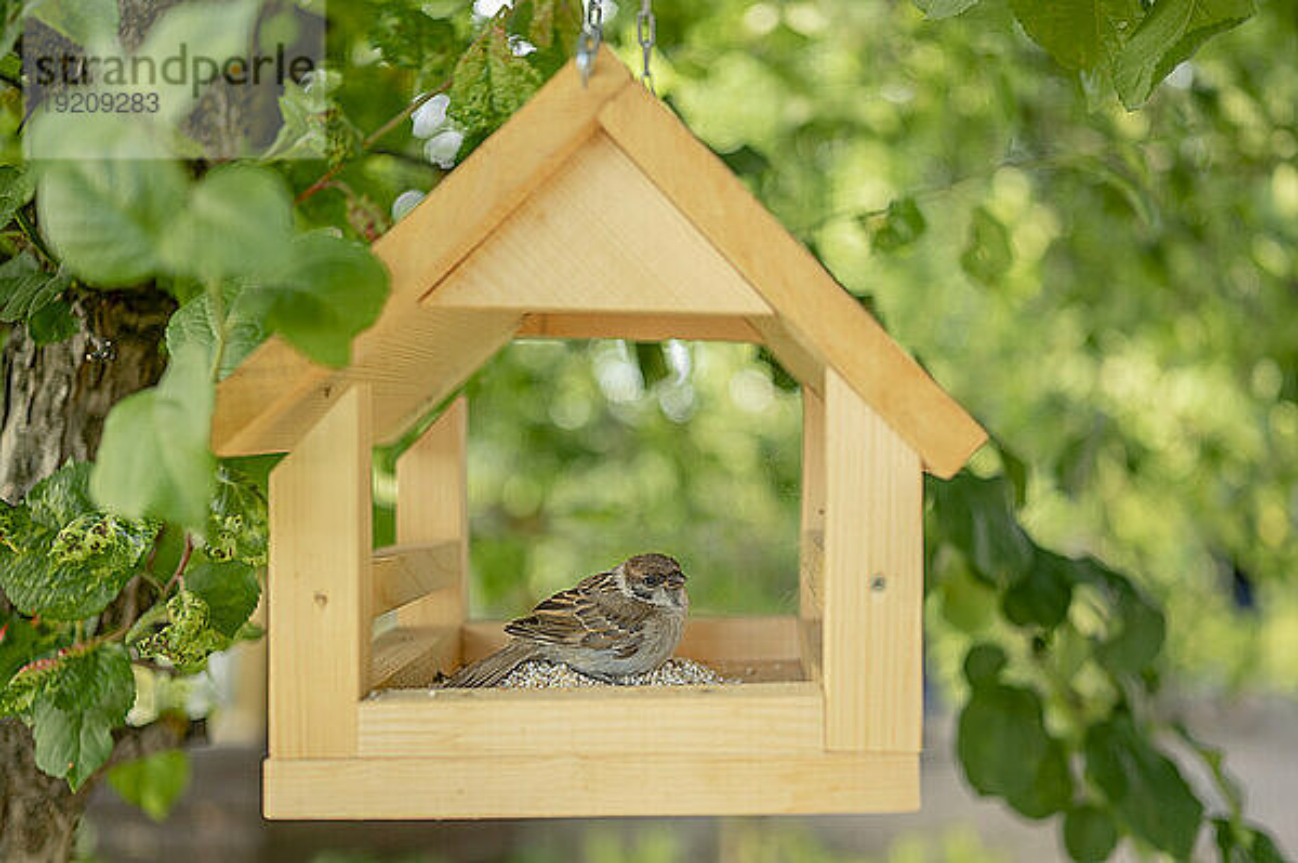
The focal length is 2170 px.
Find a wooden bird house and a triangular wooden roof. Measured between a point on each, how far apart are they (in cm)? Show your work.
Wooden bird house: at (589, 273), depth ≈ 98.3 cm
Triangular wooden roof: at (589, 271), depth ≈ 98.3 cm
Difference across the image ≈ 0.1 cm
Depth difference = 98.3 - 98.3 = 0.0 cm
Total distance = sqrt(difference across the image^2 + depth difference^2) = sqrt(0.1^2 + 0.0^2) = 0.1 cm
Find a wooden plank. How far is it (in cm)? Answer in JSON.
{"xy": [589, 786], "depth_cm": 97.0}
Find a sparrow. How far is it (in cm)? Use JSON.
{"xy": [598, 626], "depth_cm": 110.1}
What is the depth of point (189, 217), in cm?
76.5
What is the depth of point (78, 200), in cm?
76.8
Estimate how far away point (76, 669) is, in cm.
97.3
